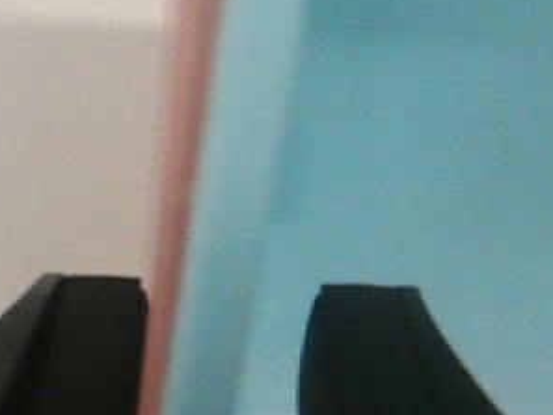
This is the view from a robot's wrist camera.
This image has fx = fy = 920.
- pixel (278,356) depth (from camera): 8.8 in
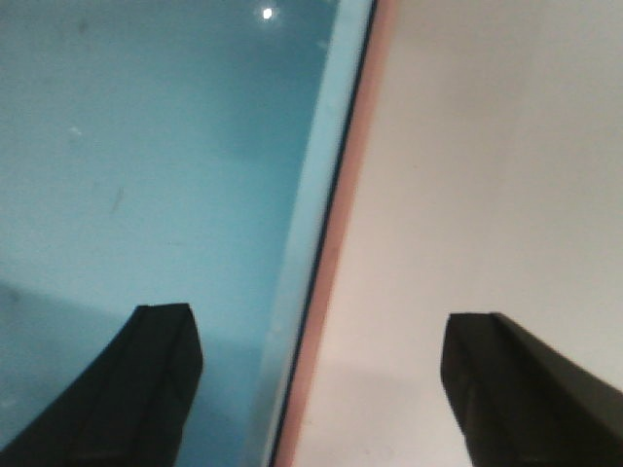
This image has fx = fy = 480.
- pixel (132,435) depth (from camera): 3.0 in
